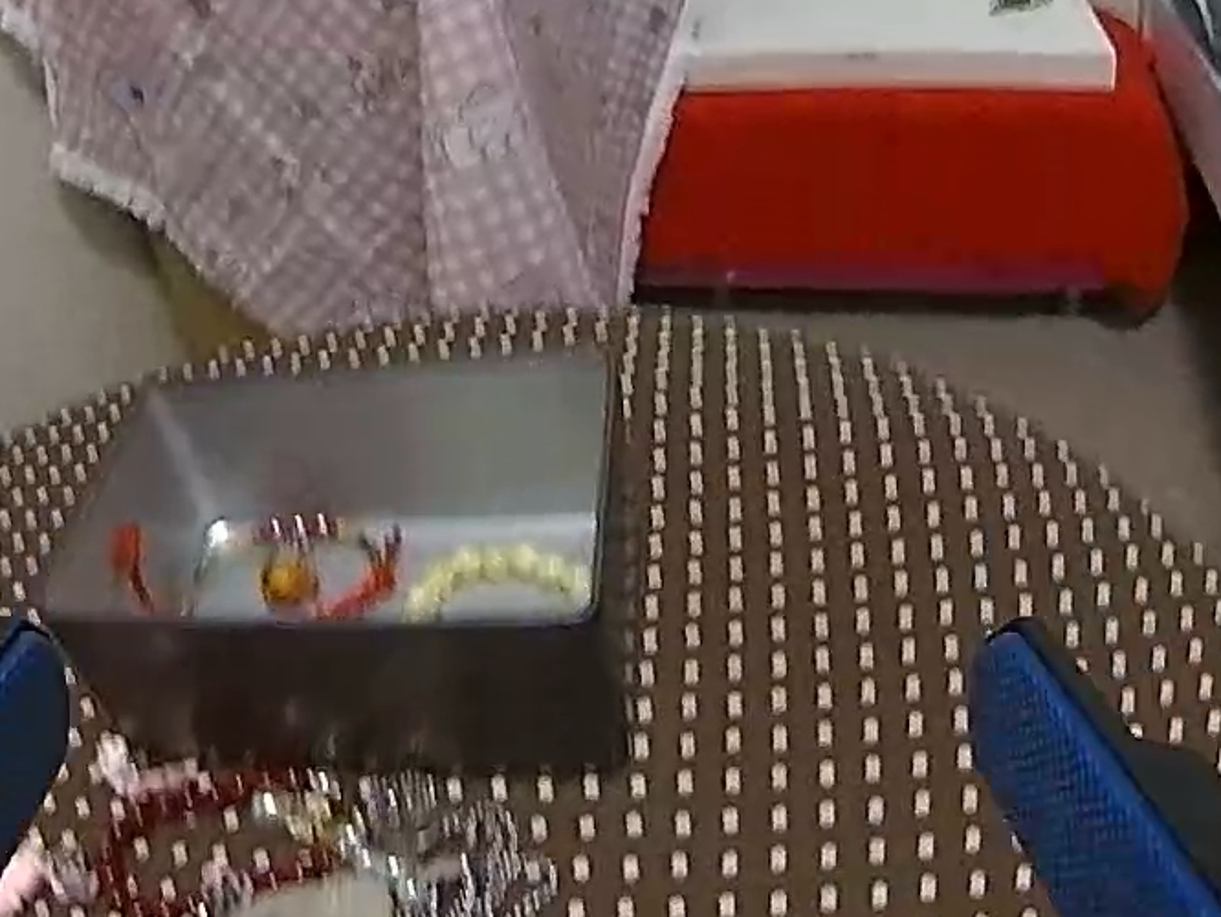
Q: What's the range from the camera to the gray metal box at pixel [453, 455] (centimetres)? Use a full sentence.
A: From the lens, the gray metal box at pixel [453, 455] is about 33.7 centimeters away.
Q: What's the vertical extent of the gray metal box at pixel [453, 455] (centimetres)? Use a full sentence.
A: In this pose, the height of the gray metal box at pixel [453, 455] is 6.4 centimeters.
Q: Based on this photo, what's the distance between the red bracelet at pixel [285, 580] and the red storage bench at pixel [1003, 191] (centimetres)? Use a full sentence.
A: The estimated distance from the red storage bench at pixel [1003, 191] to the red bracelet at pixel [285, 580] is 122.4 centimeters.
